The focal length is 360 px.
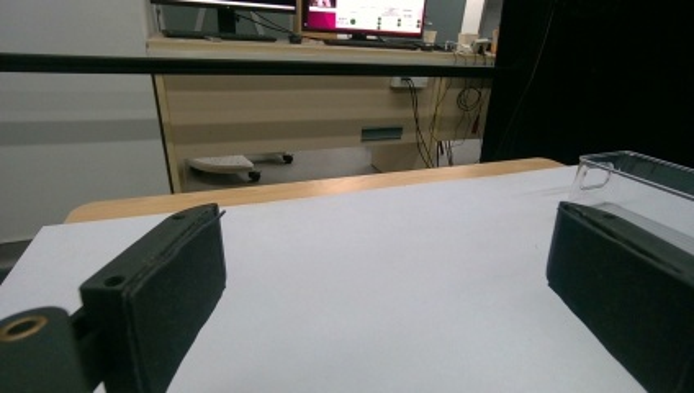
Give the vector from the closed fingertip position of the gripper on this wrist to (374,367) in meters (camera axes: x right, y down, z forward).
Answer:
(0.007, 0.101, 0.110)

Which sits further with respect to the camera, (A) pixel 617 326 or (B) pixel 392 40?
(B) pixel 392 40

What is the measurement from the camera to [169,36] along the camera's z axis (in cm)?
133.1

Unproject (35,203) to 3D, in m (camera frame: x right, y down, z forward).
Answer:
(-1.071, 0.024, 1.206)

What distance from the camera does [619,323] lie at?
2.90 inches

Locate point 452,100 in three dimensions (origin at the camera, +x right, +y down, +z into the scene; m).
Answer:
(0.501, -0.460, 1.700)

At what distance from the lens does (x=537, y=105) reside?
1427 millimetres

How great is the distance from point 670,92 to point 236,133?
150.0cm

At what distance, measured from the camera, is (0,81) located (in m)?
1.049

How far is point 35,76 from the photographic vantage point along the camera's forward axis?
1.074 meters

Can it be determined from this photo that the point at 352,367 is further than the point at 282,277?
No

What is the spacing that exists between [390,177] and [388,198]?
0.119 m

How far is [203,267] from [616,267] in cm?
9.1

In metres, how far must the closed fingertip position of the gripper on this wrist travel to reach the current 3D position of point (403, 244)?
0.251

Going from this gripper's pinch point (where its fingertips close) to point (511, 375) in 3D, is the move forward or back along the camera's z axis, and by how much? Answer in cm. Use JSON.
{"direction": "forward", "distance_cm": 11.0}

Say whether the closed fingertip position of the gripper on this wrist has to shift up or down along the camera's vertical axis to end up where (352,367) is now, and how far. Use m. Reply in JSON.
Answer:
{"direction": "down", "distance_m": 0.100}

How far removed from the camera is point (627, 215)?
1.240 ft

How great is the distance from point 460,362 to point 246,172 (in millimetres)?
1860

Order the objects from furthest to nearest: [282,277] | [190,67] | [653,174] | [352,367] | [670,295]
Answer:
[190,67]
[653,174]
[282,277]
[352,367]
[670,295]

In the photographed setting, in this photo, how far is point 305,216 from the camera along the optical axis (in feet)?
1.302

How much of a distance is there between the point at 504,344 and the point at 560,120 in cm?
151.2

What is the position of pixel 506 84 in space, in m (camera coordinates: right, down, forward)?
(0.638, -0.452, 1.422)

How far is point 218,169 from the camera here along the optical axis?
1910mm

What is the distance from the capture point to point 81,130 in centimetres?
117.3

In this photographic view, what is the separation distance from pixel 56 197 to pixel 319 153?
1.516m

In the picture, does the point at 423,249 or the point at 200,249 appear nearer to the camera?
the point at 200,249

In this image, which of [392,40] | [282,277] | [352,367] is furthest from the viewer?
[392,40]
